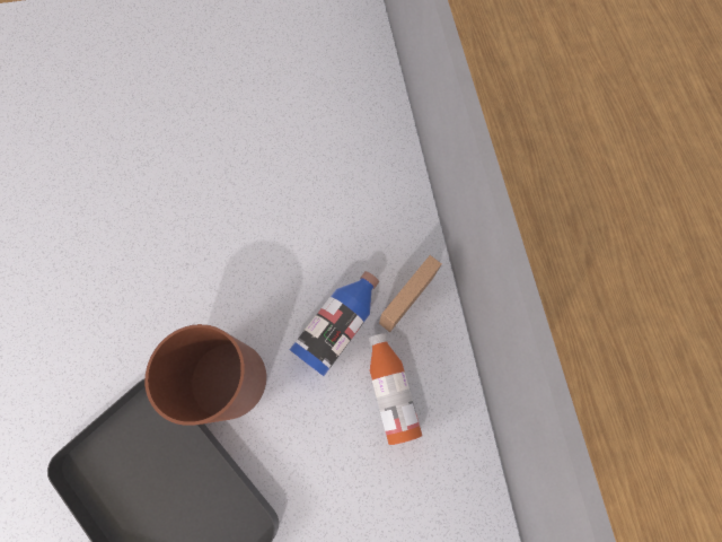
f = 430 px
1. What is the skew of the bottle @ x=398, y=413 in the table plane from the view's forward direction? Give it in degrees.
About 16 degrees
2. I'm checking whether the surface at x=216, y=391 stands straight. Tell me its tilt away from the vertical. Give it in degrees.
About 90 degrees
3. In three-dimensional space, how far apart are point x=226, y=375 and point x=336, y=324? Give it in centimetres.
About 20.4 centimetres
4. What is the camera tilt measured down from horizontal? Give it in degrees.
About 73 degrees
